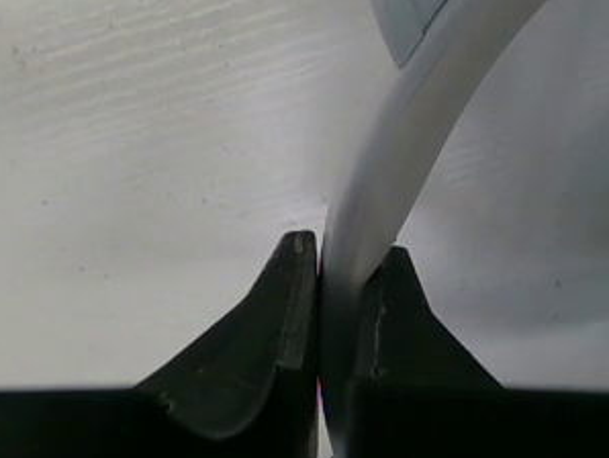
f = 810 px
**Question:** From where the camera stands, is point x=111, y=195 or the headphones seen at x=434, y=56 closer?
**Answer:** The headphones seen at x=434, y=56

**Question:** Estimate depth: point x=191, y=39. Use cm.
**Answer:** 21.2 centimeters

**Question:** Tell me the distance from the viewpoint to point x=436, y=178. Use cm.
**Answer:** 22.5 centimeters

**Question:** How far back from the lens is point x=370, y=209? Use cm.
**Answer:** 12.1 centimeters

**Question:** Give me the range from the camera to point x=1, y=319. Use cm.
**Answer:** 25.9 centimeters

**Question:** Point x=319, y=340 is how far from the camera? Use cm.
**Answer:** 10.8 centimeters

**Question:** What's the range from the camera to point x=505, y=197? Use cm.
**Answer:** 22.6 centimeters

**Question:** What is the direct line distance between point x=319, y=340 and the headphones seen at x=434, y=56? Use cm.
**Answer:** 4.2 centimeters

